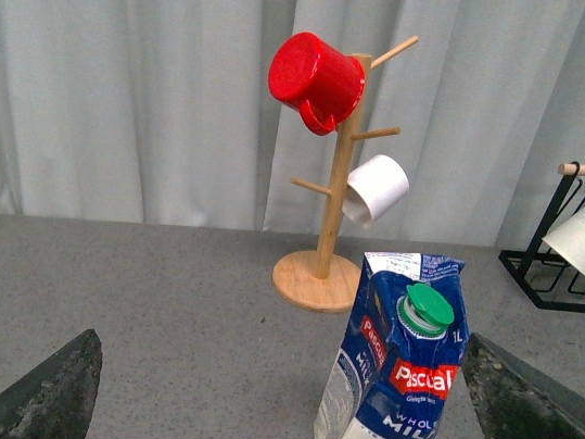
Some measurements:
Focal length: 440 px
- Give the straight-line distance between the mug and the tool tip. I need it in cm.
- Around 35 cm.
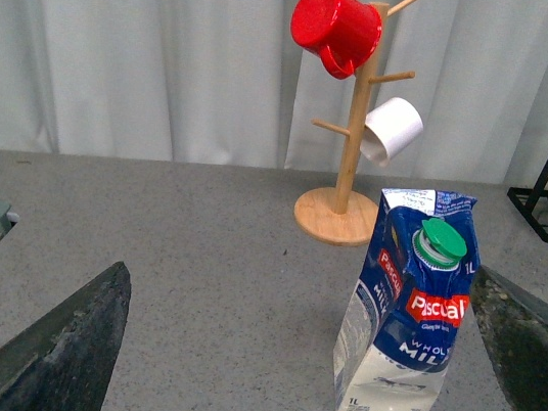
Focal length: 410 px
- Give the straight-line distance between the red mug and the tool tip. I need it in cm.
- Around 35 cm.
